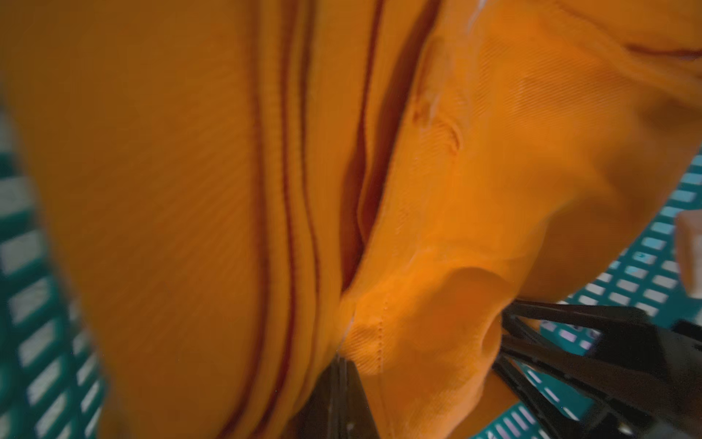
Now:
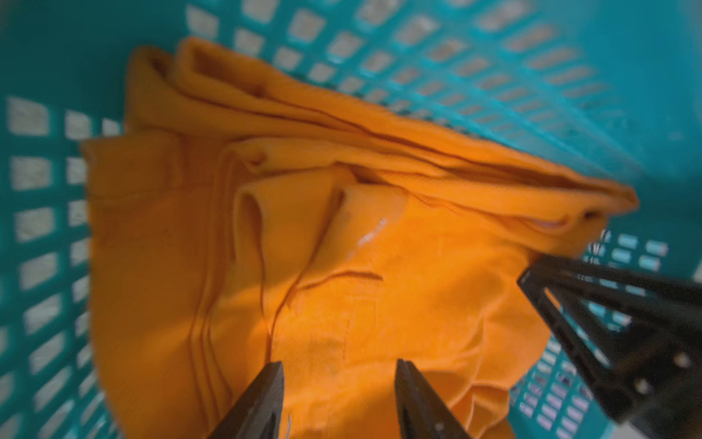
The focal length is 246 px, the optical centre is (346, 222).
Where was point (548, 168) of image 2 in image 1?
out of view
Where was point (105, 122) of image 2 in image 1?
out of view
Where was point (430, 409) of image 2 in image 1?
on the gripper
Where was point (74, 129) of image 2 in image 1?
out of view
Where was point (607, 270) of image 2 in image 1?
moved
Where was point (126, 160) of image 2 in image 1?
out of view
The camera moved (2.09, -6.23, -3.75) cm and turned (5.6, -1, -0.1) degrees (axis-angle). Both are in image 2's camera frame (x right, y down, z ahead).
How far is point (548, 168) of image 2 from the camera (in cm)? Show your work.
Match in image 1: out of view, so can't triangulate
Depth ≈ 13.8 cm
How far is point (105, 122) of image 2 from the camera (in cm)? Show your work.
Match in image 1: out of view, so can't triangulate
Depth ≈ 8.6 cm
